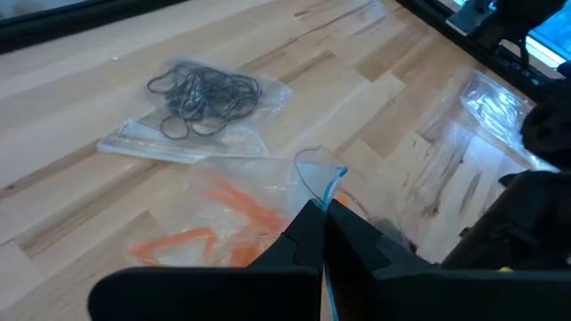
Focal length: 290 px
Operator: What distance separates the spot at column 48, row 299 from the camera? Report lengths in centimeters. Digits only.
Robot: 21
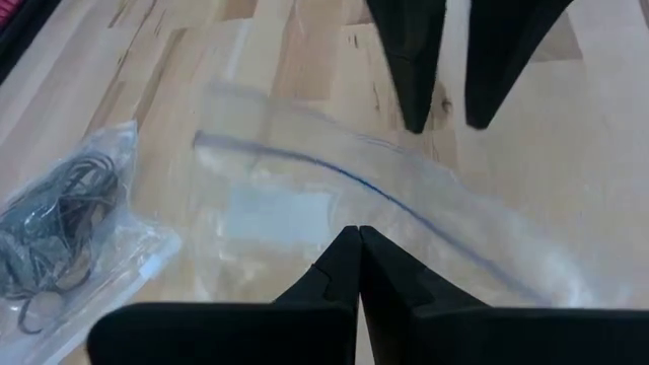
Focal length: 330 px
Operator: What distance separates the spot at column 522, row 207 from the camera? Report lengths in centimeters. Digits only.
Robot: 19
